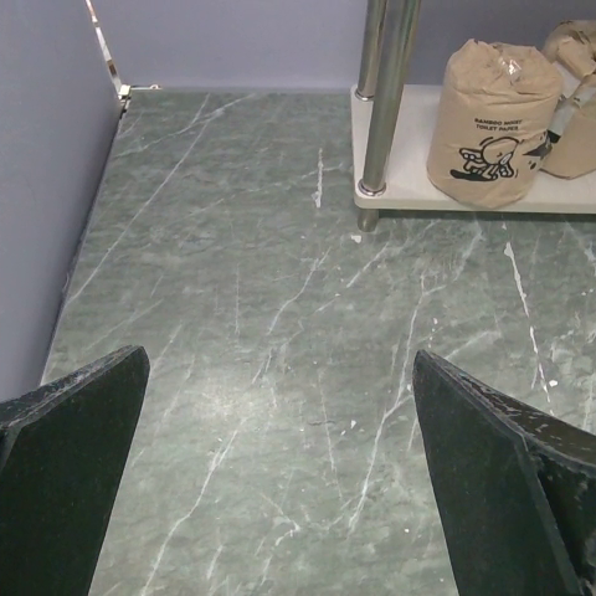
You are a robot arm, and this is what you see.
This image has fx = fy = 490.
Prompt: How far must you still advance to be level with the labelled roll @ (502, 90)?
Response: 33 centimetres

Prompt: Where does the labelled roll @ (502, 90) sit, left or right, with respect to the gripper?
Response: Right

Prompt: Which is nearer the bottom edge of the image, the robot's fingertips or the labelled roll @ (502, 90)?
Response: The robot's fingertips

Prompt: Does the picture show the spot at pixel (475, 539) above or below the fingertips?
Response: Below

